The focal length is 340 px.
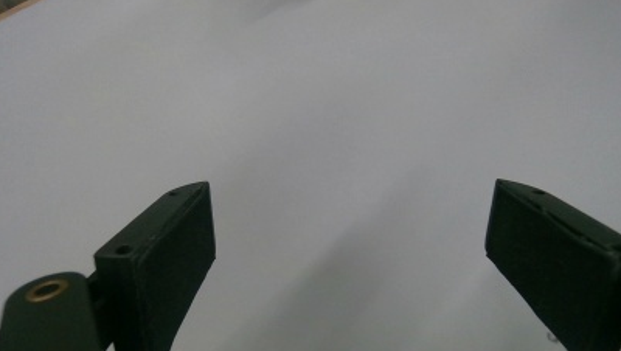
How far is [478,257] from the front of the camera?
14.2 cm

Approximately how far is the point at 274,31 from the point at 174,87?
0.080 m

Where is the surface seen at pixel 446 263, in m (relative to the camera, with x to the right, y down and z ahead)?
(0.059, 0.038, 0.143)

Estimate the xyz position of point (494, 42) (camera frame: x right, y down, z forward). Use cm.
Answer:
(11.3, -8.1, 20.4)

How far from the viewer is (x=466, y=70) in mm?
196

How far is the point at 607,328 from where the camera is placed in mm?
63

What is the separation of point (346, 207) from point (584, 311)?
105 millimetres

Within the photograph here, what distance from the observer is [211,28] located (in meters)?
0.255

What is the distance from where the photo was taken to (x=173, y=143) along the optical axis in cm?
20.2

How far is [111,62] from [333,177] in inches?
7.80

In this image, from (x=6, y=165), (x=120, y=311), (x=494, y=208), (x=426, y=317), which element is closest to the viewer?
(x=120, y=311)

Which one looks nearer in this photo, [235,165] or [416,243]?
[416,243]

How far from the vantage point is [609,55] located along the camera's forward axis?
18.6cm

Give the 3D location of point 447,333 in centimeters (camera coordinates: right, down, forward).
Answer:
(5.4, 6.2, 13.0)

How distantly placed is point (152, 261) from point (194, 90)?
178 mm

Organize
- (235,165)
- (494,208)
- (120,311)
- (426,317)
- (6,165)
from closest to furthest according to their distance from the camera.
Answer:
1. (120,311)
2. (494,208)
3. (426,317)
4. (235,165)
5. (6,165)

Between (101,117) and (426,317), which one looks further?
(101,117)

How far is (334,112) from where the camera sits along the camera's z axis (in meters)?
0.196

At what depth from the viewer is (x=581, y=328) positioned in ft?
0.221

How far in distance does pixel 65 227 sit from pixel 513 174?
9.17 inches

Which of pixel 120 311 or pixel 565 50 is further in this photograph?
pixel 565 50

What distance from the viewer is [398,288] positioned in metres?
0.141

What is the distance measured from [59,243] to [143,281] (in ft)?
0.506
